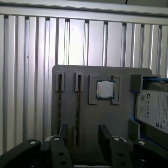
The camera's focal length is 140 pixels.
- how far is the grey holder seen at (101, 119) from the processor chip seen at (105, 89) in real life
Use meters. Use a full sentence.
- Between the processor chip seen at (105, 89) and the grey holder seen at (101, 119), the distance is 0.06 meters.
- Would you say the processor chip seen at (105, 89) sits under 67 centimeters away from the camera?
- yes
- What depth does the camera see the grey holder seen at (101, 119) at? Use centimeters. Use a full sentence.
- From where the picture was taken, the grey holder seen at (101, 119) is about 28 centimeters away.
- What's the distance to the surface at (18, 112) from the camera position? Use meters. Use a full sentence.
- From the viewpoint of this photo, the surface at (18, 112) is 0.27 meters away.
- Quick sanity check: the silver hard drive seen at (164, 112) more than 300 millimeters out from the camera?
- no
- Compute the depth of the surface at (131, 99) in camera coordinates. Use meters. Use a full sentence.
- From where the picture was taken, the surface at (131, 99) is about 0.29 meters away.
